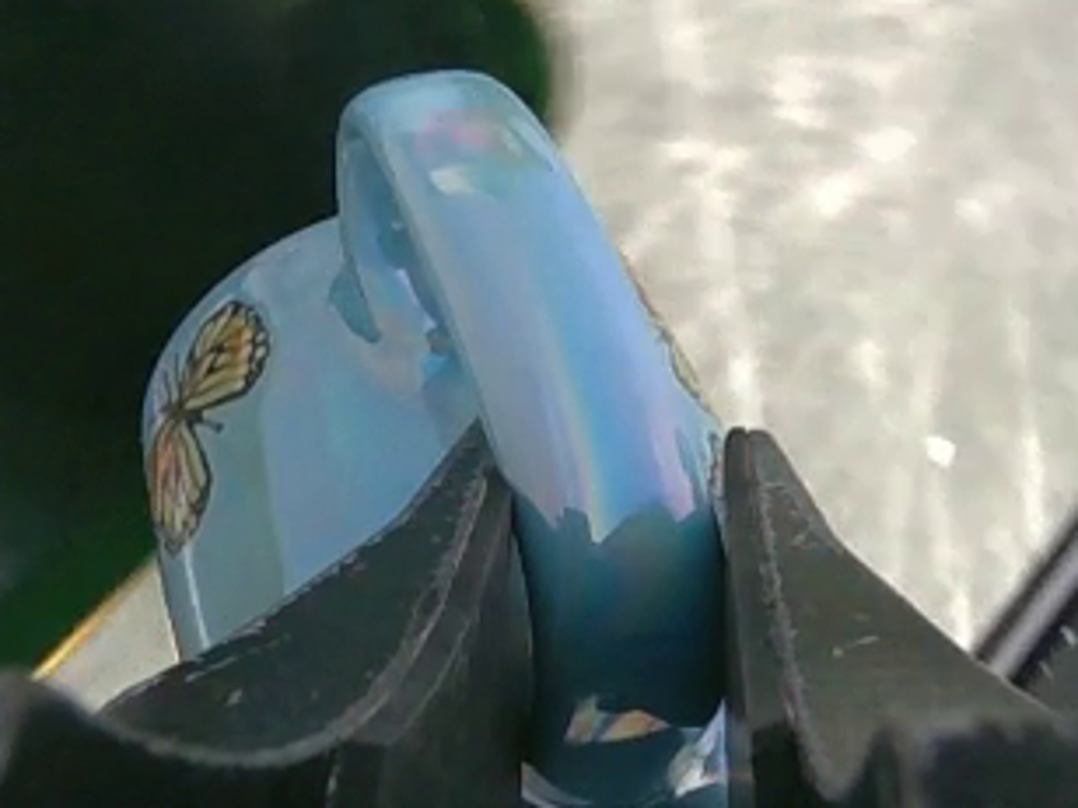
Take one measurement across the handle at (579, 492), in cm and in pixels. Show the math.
Physical span ≈ 7.5 cm
Edges: (409, 77), (687, 757)
Span in the image = √((687 - 409)² + (757 - 77)²) = 735 px
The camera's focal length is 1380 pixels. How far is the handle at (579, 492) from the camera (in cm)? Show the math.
Depth = focal length × physical span / span in the image = 1380 × 7.5 / 735 = 14.1 cm
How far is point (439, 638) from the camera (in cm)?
8.9
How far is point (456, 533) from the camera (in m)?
0.108
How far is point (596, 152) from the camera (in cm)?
36.3
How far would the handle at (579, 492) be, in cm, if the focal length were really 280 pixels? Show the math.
Depth = focal length × physical span / span in the image = 280 × 7.5 / 735 = 2.9 cm
